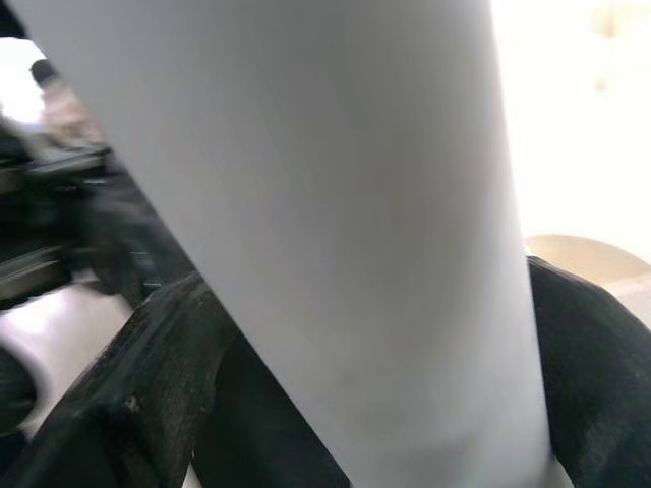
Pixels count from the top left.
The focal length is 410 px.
please estimate depth for pixel (330, 417)
Report lengths in cm. Answer: 6.5 cm.
What's the z-distance of pixel (218, 332) from the camera? Report lengths in cm. Answer: 7.6 cm.
the depth at pixel (552, 402)? Report lengths in cm. Answer: 6.4 cm.
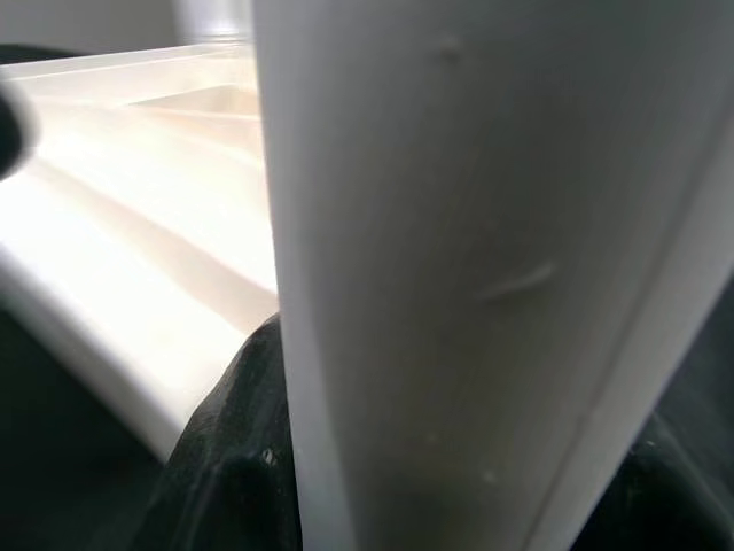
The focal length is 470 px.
please estimate depth for pixel (483, 191)
Report lengths in cm. Answer: 4.7 cm.
What's the z-distance of pixel (265, 462) from the camera? Report lengths in cm. Answer: 5.6 cm.
the depth at pixel (377, 111)? Report lengths in cm. Answer: 4.7 cm.
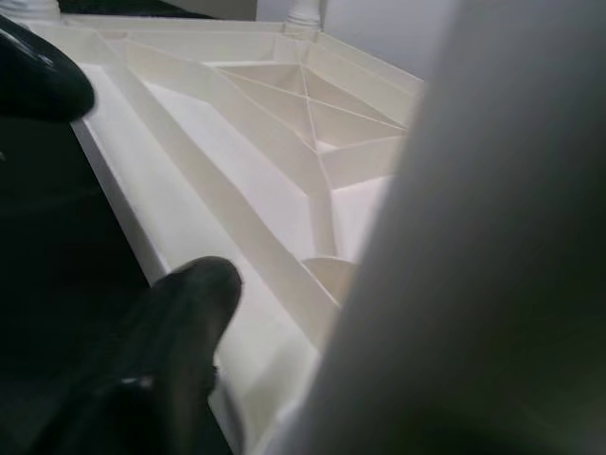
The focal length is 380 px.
please estimate depth for pixel (576, 75)
Report lengths in cm. Answer: 6.2 cm.
What's the z-distance of the leg at (483, 238) from the camera? Report lengths in cm. Answer: 7.4 cm.
the depth at pixel (577, 308)? Report lengths in cm. Answer: 6.7 cm.
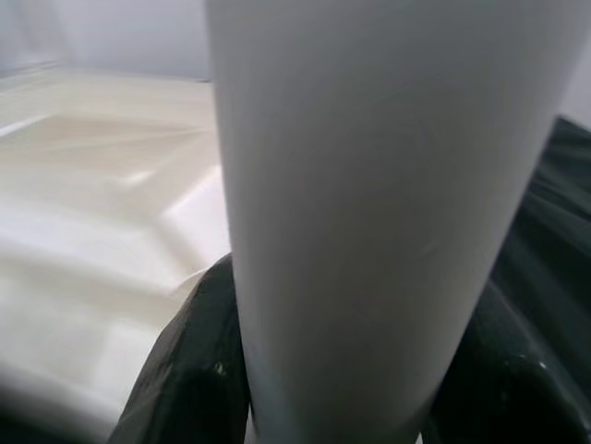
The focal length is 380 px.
please estimate depth for pixel (236, 330)
Report lengths in cm. Answer: 6.0 cm.
What's the z-distance of pixel (67, 318) from the camera? Report lengths in cm. Answer: 18.3 cm.
the depth at pixel (424, 54)? Report lengths in cm. Answer: 4.2 cm.
